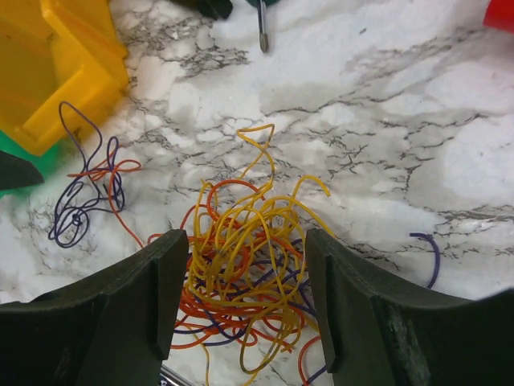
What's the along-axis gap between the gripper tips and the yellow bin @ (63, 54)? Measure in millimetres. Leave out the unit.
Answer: 276
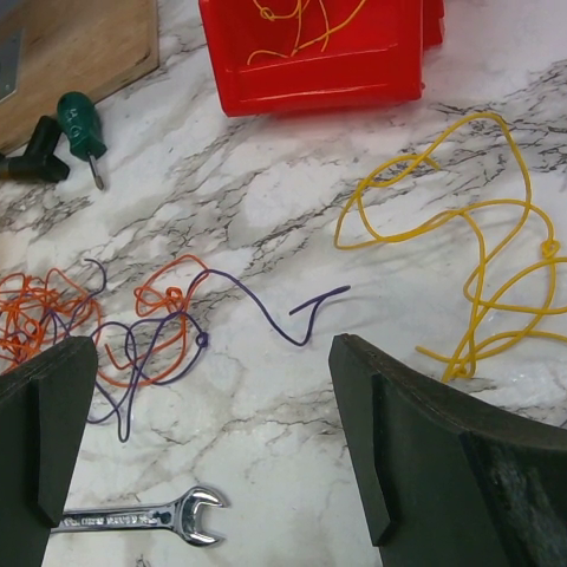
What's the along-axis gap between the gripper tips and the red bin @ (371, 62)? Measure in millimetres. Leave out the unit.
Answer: 158
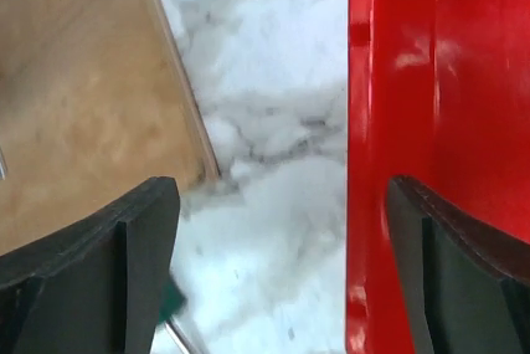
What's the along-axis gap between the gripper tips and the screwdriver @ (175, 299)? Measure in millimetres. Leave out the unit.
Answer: 27
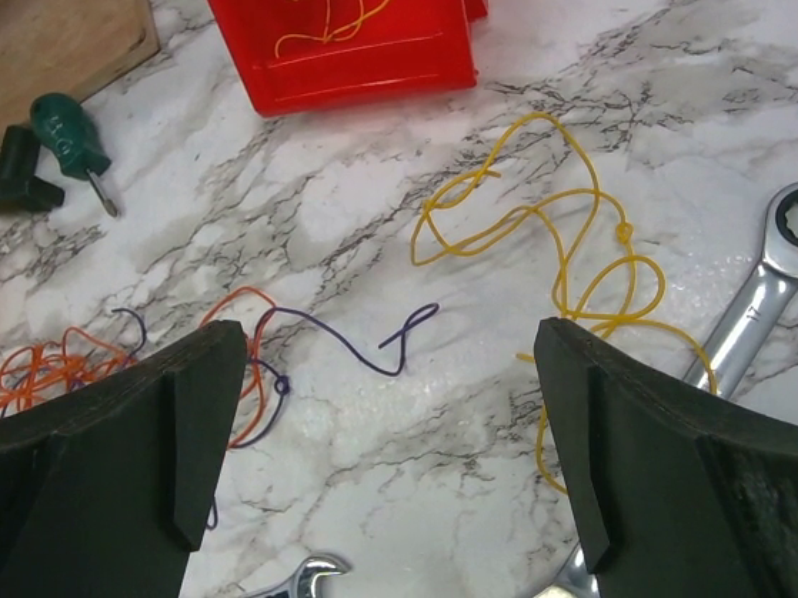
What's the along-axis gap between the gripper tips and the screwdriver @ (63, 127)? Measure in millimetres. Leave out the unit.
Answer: 212
